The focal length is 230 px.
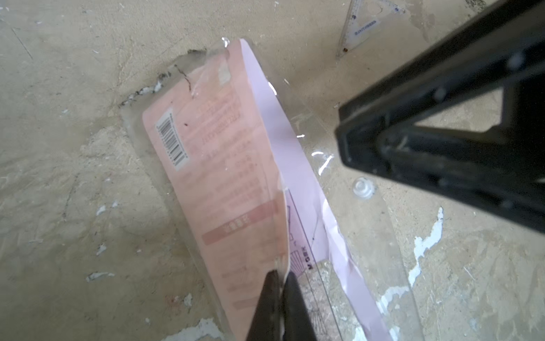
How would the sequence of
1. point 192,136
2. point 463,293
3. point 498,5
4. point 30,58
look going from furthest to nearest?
point 463,293, point 30,58, point 192,136, point 498,5

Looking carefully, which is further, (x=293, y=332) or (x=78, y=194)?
(x=78, y=194)

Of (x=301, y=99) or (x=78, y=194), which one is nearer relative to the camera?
(x=78, y=194)

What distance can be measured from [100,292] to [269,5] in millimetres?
238

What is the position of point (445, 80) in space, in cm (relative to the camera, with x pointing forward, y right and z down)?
(5.7, 4.5, -2.2)

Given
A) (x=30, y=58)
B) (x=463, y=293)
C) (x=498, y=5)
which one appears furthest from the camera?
(x=463, y=293)

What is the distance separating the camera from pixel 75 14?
0.167 m

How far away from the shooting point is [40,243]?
0.428 ft

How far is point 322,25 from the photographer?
0.733 feet

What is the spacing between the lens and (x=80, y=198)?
14.0 cm

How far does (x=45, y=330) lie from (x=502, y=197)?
193 millimetres

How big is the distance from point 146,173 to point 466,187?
0.524 feet

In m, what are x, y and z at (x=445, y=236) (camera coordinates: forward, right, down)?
(0.193, 0.145, 0.051)

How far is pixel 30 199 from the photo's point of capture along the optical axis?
13.4 cm

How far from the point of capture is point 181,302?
0.455 feet

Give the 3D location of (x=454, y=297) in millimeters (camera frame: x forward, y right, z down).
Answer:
(180, 140, 91)

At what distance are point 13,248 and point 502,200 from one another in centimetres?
20.7

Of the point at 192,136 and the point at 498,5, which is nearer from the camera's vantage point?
the point at 498,5

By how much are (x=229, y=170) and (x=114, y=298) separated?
0.089 metres

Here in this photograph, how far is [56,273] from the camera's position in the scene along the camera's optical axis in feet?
0.423

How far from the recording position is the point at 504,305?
190 millimetres

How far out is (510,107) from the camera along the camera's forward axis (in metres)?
0.080

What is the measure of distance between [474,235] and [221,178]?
22.3cm
